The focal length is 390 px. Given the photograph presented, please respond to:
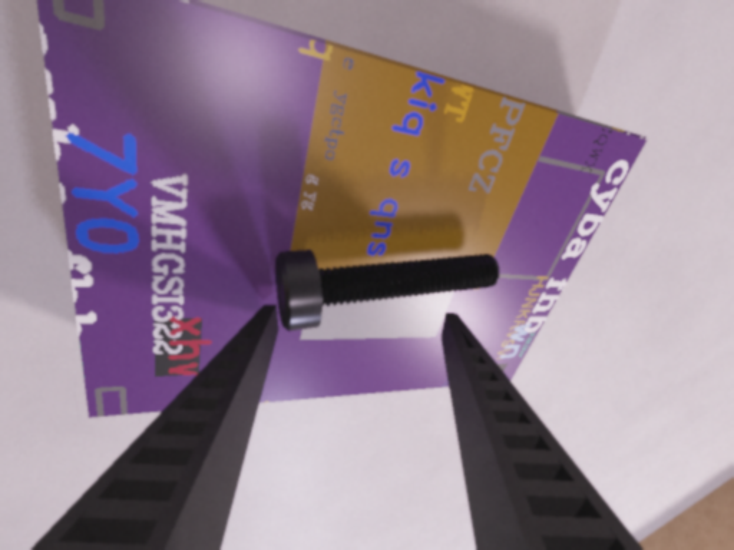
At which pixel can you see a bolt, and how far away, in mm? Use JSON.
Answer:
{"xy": [370, 282], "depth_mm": 113}

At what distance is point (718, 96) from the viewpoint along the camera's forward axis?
0.189 m

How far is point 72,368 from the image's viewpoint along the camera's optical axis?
0.152 m

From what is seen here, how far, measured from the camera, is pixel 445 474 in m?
0.301

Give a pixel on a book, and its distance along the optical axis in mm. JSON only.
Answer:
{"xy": [297, 163], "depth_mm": 104}

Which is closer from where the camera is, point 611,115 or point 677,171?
point 611,115

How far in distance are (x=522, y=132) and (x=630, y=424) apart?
0.374m

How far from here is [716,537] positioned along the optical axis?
2.005ft

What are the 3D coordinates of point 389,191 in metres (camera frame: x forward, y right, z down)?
(0.117, 0.007, -0.025)

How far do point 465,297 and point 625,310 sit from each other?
0.579 ft

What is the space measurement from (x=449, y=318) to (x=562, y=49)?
0.118 m

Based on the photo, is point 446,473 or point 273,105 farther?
point 446,473

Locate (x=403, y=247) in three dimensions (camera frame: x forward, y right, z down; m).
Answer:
(0.130, 0.012, -0.009)

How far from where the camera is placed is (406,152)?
0.369 ft

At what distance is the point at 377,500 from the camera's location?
0.288 m

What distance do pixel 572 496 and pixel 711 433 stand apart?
584 millimetres

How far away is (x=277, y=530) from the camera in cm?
26.4

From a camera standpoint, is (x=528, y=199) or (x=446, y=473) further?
(x=446, y=473)

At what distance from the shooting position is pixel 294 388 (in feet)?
0.485
